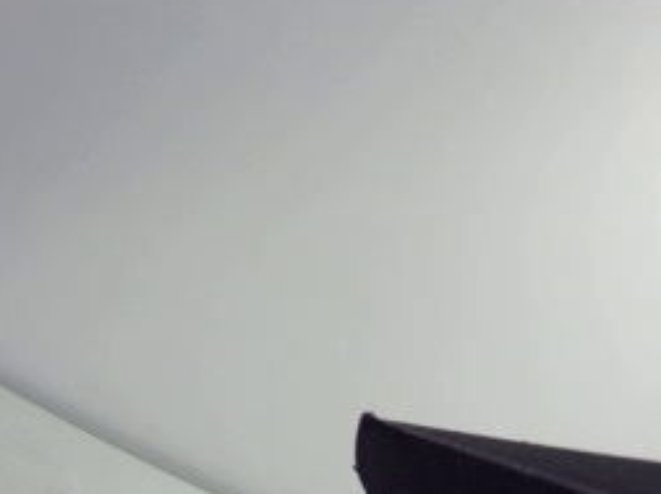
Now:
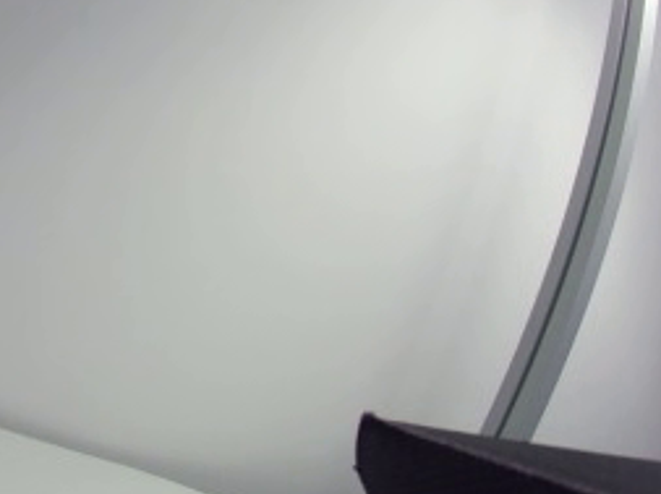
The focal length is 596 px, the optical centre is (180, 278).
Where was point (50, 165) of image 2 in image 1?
[353, 210]
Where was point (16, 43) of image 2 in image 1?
[317, 33]
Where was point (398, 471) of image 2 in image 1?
on the gripper
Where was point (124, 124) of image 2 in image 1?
[456, 166]
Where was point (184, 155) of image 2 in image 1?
[524, 219]
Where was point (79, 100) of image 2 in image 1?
[400, 126]
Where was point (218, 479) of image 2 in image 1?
out of view
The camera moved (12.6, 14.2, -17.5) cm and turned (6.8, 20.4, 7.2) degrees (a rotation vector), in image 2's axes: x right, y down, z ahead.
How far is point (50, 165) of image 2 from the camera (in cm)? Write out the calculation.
Same point in image 1: (353, 210)
Lens distortion: small
With the camera's turn undone = (353, 210) rotated by (-6.8, -20.4, -7.2) degrees = (131, 276)
Shift in y = 276 - 165 = 111 px
Pixels from centre = 276 - 278 = -2 px
Depth = (focal length × move down - pixels from centre × move ahead) / shift = (596 × 14.2 - (-2) × (-17.5)) / 111 = (8463.2 - 35) / 111 = 8428.2 / 111 = 75.9 cm
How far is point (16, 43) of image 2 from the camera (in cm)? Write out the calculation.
Same point in image 1: (317, 33)
Lens distortion: too large to triangulate
Depth ≈ 71.6 cm
